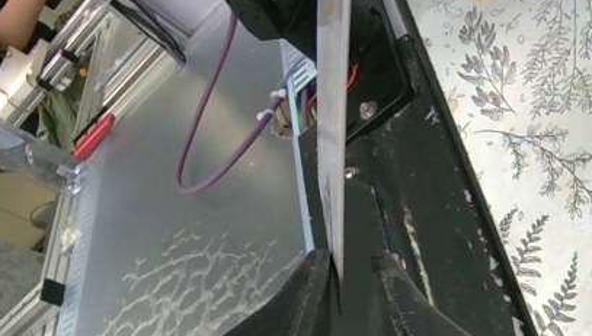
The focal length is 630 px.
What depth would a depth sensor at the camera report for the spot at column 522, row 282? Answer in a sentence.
The picture puts the spot at column 522, row 282 at a depth of 312 mm.
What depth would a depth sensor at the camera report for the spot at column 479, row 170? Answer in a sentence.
The picture puts the spot at column 479, row 170 at a depth of 370 mm.
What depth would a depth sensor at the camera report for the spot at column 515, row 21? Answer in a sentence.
The picture puts the spot at column 515, row 21 at a depth of 407 mm.
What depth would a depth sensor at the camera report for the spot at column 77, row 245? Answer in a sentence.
The picture puts the spot at column 77, row 245 at a depth of 801 mm.
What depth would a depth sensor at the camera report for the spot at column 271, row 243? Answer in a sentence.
The picture puts the spot at column 271, row 243 at a depth of 491 mm.
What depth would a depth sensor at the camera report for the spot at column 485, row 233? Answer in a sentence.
The picture puts the spot at column 485, row 233 at a depth of 345 mm.
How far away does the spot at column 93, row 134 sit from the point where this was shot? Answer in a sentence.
The picture puts the spot at column 93, row 134 at a depth of 911 mm.
